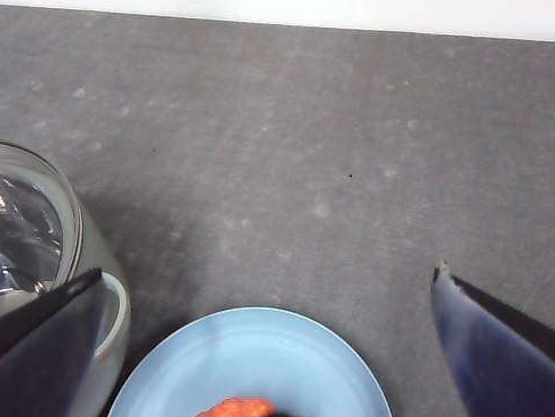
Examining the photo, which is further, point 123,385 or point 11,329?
point 123,385

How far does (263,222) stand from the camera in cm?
50.5

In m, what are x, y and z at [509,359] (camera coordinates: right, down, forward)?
(0.043, 0.028, 0.099)

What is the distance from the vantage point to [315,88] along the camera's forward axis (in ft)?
2.091

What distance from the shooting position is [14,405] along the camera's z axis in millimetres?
91

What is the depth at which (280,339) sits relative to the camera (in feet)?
1.366

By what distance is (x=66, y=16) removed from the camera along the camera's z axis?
79.9 centimetres

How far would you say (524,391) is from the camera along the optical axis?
95 millimetres

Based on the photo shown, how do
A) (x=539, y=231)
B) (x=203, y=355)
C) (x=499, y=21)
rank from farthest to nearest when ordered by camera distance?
(x=499, y=21)
(x=539, y=231)
(x=203, y=355)

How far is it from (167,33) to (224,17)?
89mm

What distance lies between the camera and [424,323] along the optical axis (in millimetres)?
427

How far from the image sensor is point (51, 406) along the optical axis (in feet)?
0.340

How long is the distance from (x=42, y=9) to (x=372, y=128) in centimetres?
59.0

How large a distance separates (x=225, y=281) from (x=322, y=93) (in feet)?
0.941

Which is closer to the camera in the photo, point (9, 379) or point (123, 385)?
point (9, 379)

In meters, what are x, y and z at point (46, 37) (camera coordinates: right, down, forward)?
(-0.346, -0.257, 0.758)

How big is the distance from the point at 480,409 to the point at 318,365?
30.4cm

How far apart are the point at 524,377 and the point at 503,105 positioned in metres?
0.564

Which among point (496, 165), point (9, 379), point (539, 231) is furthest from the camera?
point (496, 165)

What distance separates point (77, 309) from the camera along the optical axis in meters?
0.110

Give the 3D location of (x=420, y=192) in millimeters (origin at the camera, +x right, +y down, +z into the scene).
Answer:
(143, -16, 517)

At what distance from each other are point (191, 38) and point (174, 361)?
49.4cm

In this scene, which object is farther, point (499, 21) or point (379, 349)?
point (499, 21)
